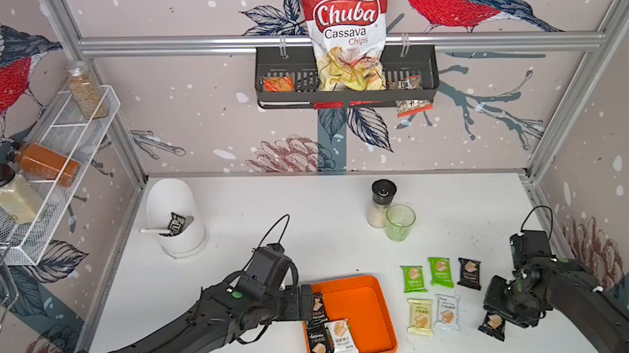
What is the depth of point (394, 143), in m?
1.219
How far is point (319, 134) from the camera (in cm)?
118.7
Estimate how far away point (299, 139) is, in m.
1.199
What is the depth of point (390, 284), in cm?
99.8
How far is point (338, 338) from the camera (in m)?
0.873
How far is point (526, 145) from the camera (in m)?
1.226
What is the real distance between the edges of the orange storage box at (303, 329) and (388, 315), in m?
0.198
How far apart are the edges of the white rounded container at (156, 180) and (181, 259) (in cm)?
20.5
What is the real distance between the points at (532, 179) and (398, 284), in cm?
59.9
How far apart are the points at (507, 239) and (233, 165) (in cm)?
79.6
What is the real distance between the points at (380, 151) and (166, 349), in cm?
89.4
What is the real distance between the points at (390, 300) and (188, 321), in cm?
55.0
